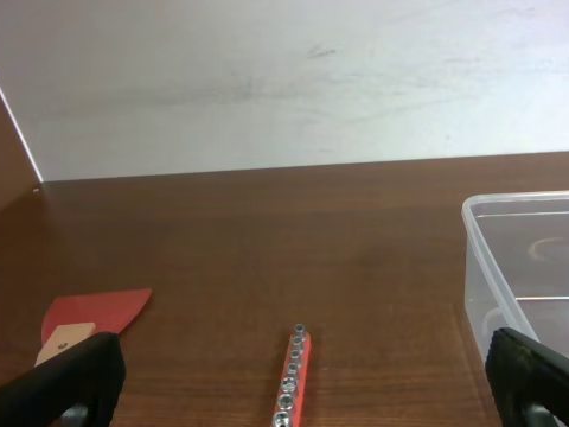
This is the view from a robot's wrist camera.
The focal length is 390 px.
[request] Report the point-to-point distance between the surface at [5, 74] and the surface at [125, 405]. [cm] Reply in plain English.
[reply] Close to 60.0 centimeters.
[request] Identify whichever of the surface at [40, 210] and the surface at [468, 26] lies farther from the camera. Reply in plain English.
[reply] The surface at [40, 210] is further away.
[request] Which is the far one, the surface at [120, 388] or the surface at [174, 211]? Reply in plain English.
[reply] It's the surface at [174, 211].
[request] please estimate depth for the surface at [5, 74]
[cm] Reply in plain English.
[reply] It's about 63.5 centimeters away.
